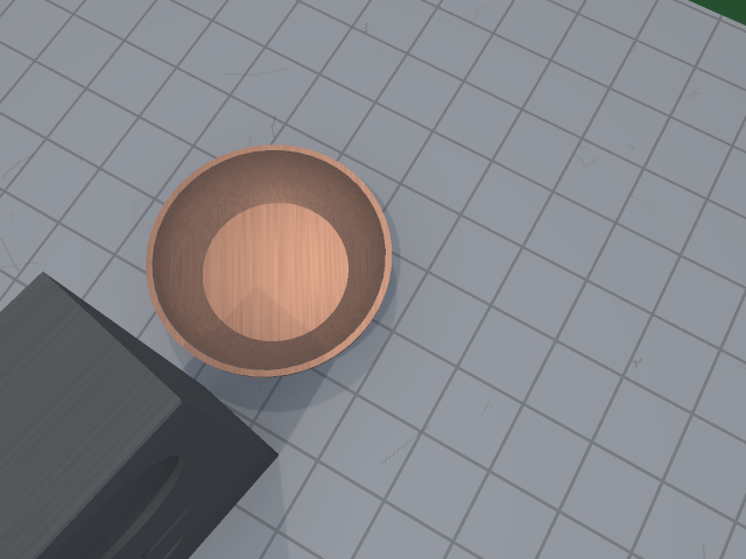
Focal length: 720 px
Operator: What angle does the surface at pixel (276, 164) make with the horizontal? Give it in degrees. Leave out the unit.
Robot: 58
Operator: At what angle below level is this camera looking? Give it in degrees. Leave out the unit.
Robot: 72
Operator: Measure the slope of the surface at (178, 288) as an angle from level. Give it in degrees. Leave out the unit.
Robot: 41
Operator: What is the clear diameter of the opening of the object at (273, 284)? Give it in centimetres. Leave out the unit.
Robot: 8
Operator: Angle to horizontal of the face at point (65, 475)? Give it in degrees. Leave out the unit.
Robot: 0
